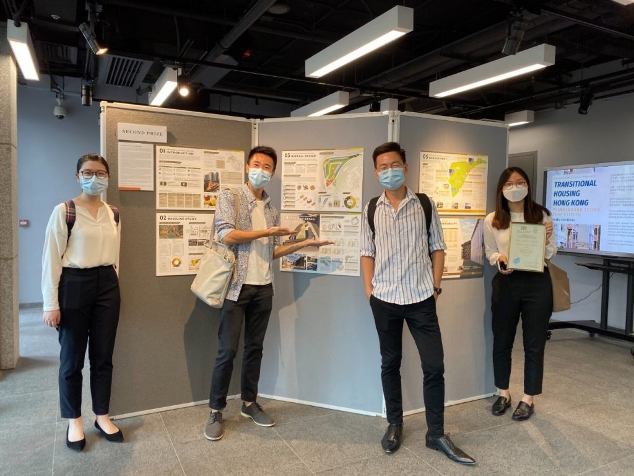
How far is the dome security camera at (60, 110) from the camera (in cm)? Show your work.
Edges: (59, 98), (59, 119)
Physical size ≈ 29.6 cm
Size in the image = 119 - 98 = 21 px
Focal length ≈ 450 px
Depth = focal length · physical size / size in the image = 450 · 29.6 / 21 = 634.3 cm
